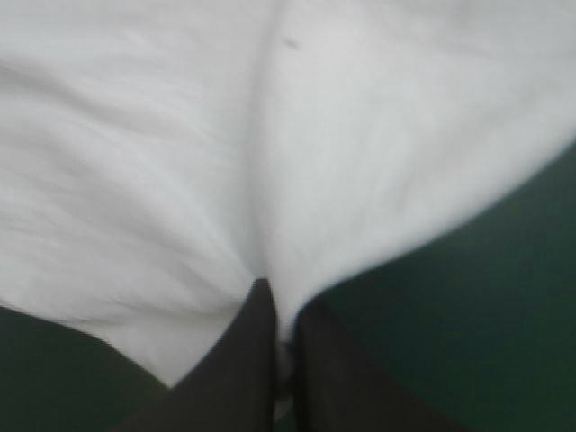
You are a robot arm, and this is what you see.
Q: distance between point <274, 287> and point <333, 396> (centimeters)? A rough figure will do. about 4 cm
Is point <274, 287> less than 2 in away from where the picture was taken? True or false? false
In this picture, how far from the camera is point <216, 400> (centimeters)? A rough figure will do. about 7 cm
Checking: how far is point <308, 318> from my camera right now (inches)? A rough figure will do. about 4 in
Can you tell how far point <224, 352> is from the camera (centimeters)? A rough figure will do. about 8 cm
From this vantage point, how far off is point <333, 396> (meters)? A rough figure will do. about 0.07 m
